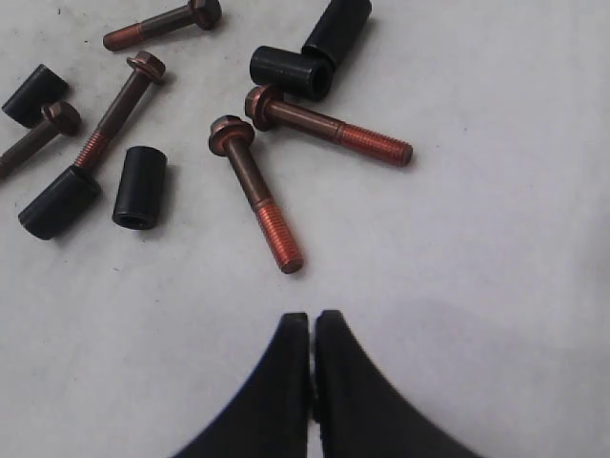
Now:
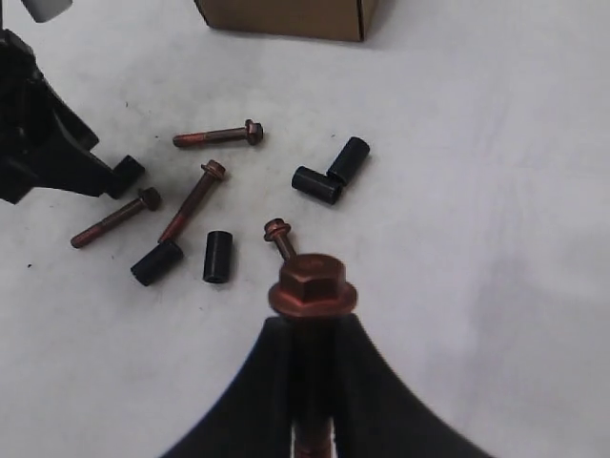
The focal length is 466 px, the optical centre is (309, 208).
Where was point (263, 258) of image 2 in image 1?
[212, 185]
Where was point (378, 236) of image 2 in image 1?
[396, 130]
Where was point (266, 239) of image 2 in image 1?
[213, 151]
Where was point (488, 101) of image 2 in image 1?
out of view
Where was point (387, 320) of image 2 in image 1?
[412, 270]
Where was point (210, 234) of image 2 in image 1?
[128, 152]
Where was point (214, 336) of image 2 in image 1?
[130, 310]
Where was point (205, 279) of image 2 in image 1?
[117, 219]
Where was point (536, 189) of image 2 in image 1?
out of view
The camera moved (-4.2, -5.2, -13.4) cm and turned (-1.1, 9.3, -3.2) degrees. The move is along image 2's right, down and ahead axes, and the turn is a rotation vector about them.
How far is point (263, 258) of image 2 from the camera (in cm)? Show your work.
Match in image 1: (212, 185)
Lens distortion: small
Without the rotation = (212, 185) rotated by (1.1, -9.3, 3.2) degrees = (131, 167)
Parallax in x = 131 - 263 = -132 px
Pixels from centre = 131 - 309 = -178 px
Depth = (focal length · move right - pixels from centre · move ahead) / parallax = (466 · (-4.2) - (-178) · (-13.4)) / (-132) = (-1957.2 - 2385.2) / (-132) = -4342.4 / (-132) = 32.9 cm
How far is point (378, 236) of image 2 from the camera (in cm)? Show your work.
Match in image 1: (396, 130)
Lens distortion: small
Without the rotation = (396, 130) rotated by (1.1, -9.3, 3.2) degrees = (324, 125)
Parallax in y = 125 - 236 = -111 px
Pixels from centre = 125 - 208 = -83 px
Depth = (focal length · move down - pixels from centre · move ahead) / parallax = (466 · (-5.2) - (-83) · (-13.4)) / (-111) = (-2423.2 - 1112.2) / (-111) = -3535.4 / (-111) = 31.9 cm
